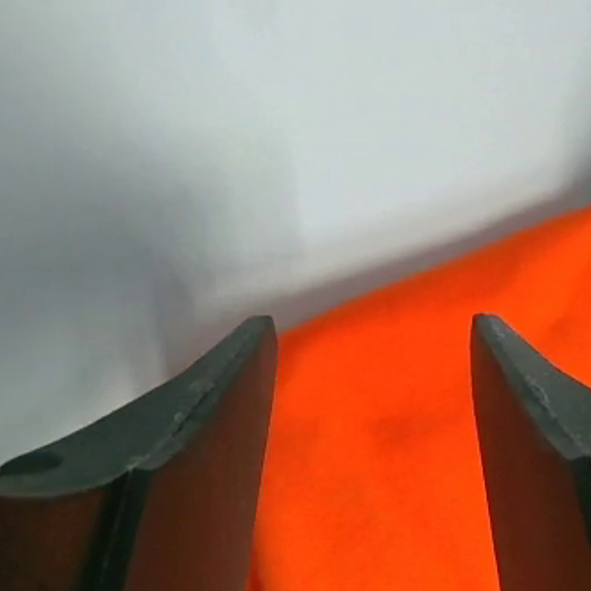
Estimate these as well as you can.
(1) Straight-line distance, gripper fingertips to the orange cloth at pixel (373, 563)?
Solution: Roughly 3.4 in.
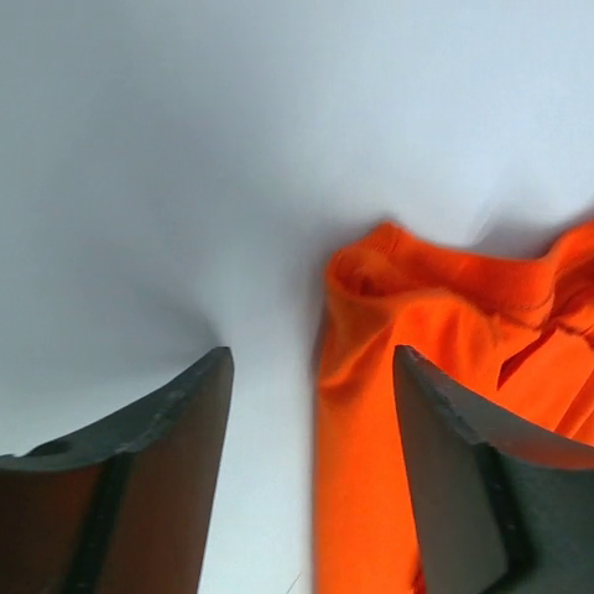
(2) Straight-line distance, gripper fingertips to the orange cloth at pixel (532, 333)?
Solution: Roughly 4.4 in.
